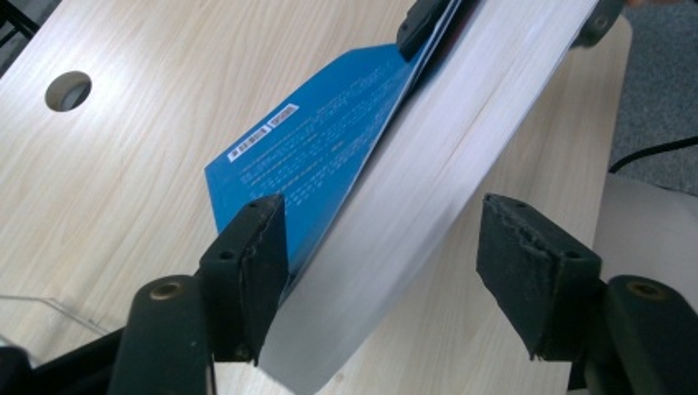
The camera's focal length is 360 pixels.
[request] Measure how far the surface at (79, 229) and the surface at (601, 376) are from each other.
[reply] About 39 centimeters.
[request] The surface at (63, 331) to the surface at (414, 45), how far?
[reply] About 35 centimeters.
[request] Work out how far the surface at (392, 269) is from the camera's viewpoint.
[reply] About 13 centimeters.
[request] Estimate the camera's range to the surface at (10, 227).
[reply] About 33 centimeters.
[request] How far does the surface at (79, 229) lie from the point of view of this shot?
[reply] About 32 centimeters.
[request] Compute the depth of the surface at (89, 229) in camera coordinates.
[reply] About 32 centimeters.
